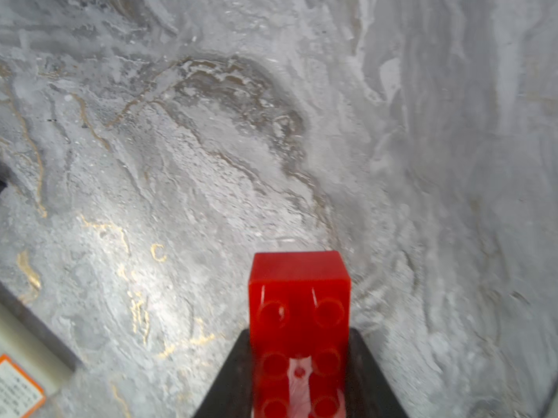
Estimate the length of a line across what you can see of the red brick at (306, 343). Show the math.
True size ~ 3.0 cm
Endpoints: (250, 343), (348, 343)
Size in pixels = 348 - 250 = 98 px
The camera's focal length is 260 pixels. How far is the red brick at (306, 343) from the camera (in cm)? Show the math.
Depth = focal length * true size / size in pixels = 260 * 3.0 / 98 = 8.0 cm
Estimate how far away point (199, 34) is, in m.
0.198
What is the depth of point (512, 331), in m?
0.260
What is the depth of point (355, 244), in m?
0.228
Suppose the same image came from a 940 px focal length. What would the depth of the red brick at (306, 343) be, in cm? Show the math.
Depth = focal length * true size / size in pixels = 940 * 3.0 / 98 = 28.8 cm
